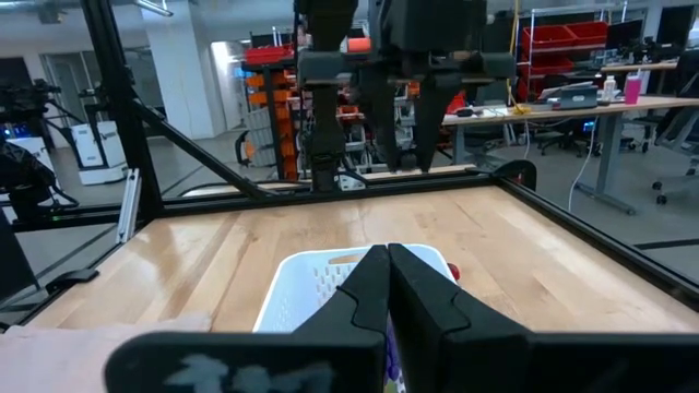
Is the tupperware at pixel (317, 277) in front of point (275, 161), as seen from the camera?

yes

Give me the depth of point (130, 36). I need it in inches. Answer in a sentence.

The distance between the lens and point (130, 36) is 181.4 inches.

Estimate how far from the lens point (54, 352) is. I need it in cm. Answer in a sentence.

The range from the camera to point (54, 352) is 35.8 centimetres.

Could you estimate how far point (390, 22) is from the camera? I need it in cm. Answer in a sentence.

Looking through the camera, point (390, 22) is about 26.1 centimetres away.

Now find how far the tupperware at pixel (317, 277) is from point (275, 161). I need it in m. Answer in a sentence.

The 3D distance between point (275, 161) and the tupperware at pixel (317, 277) comes to 2.491 metres.

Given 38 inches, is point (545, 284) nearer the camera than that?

yes

